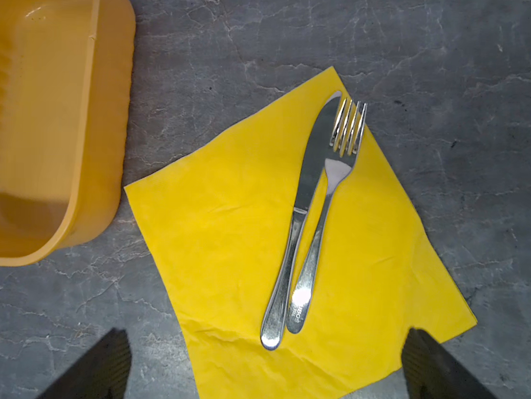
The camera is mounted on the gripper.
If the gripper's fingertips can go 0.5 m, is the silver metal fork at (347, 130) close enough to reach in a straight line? Yes
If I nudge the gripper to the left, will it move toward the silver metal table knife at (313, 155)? No
